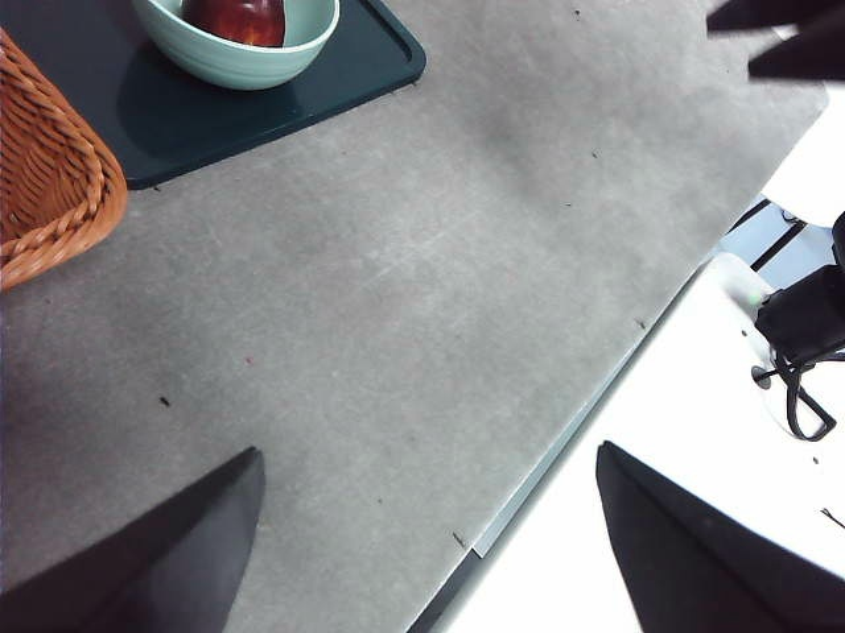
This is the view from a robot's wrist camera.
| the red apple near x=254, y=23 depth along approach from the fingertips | 27.0cm |
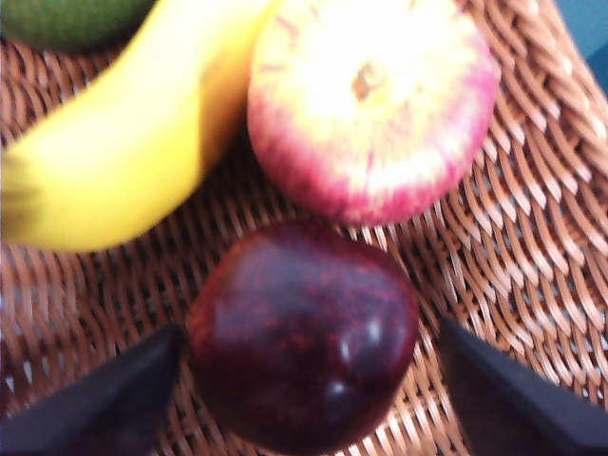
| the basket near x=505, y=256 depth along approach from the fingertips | 3.3cm |
